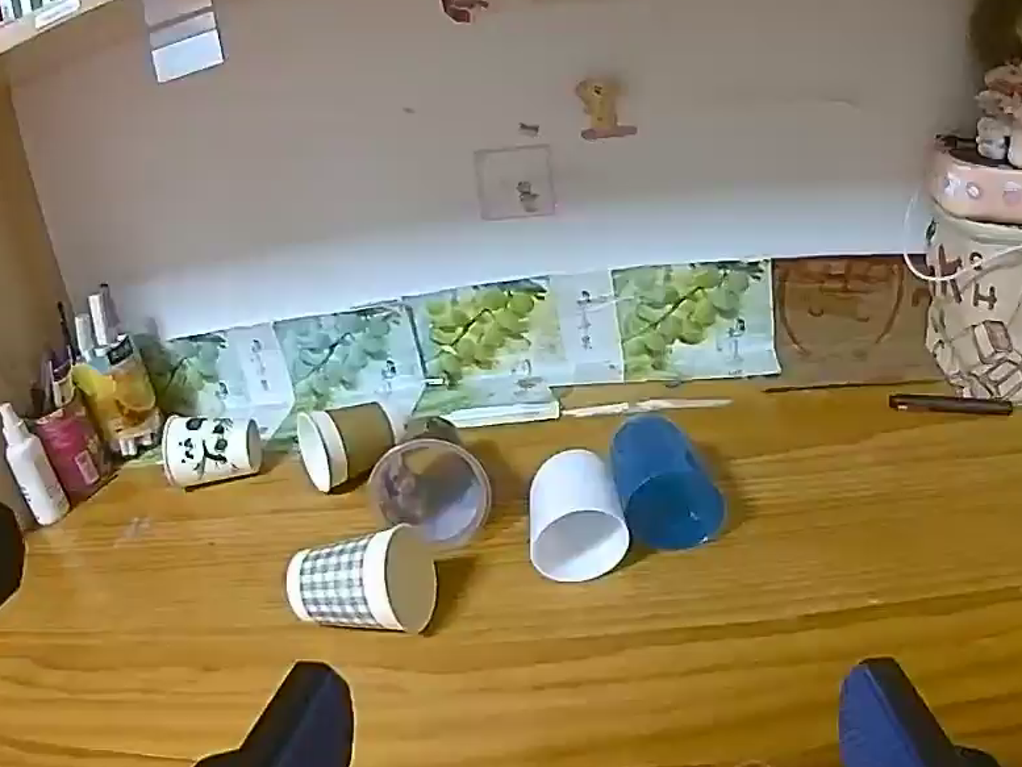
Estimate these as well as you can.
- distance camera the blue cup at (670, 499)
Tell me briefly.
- Roughly 549 mm from the viewpoint.
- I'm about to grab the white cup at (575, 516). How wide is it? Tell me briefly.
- My estimate is 61 mm.
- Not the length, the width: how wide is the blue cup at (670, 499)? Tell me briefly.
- Somewhere near 61 mm.
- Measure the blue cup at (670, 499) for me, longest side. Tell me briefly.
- It's about 105 mm long.
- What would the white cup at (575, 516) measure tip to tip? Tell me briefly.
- I'd put the white cup at (575, 516) at 96 mm.
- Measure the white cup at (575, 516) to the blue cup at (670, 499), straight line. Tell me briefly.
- Somewhere around 67 mm.
